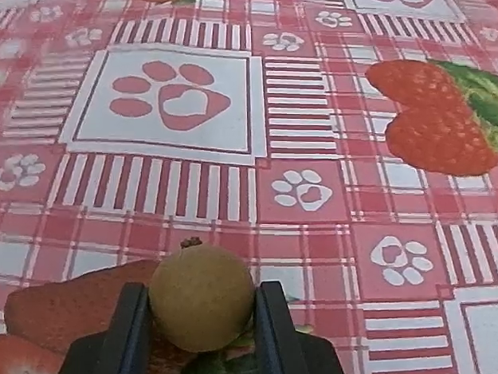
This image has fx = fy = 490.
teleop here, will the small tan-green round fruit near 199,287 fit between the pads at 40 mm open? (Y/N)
Y.
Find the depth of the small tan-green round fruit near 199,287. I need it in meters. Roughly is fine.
Roughly 0.11 m from the viewpoint.
